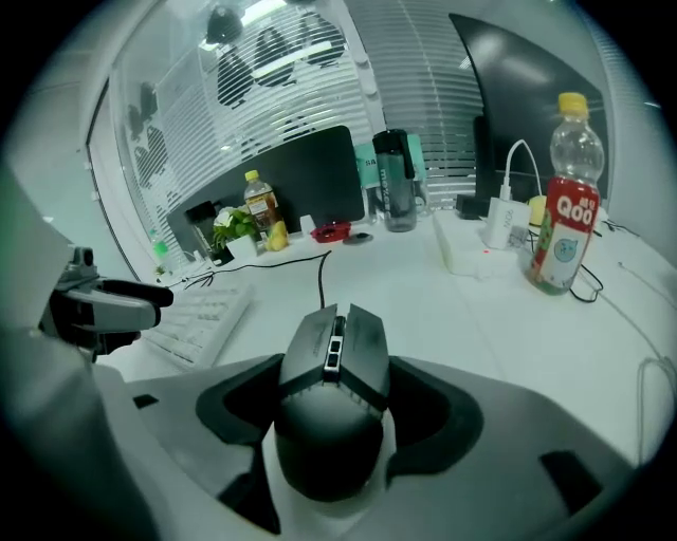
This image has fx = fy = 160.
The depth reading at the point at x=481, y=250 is 15.0 centimetres.
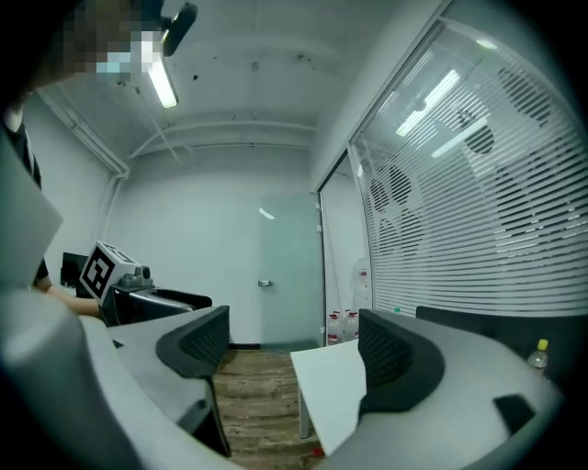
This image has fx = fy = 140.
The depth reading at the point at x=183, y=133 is 158.8 centimetres.
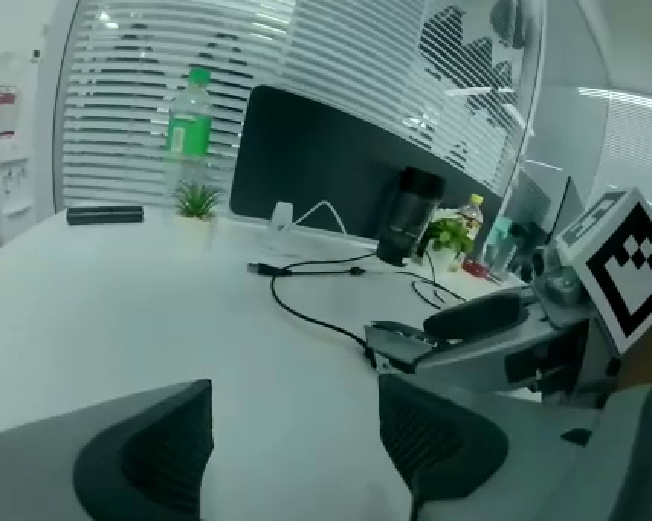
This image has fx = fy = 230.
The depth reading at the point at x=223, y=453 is 8.9 centimetres.
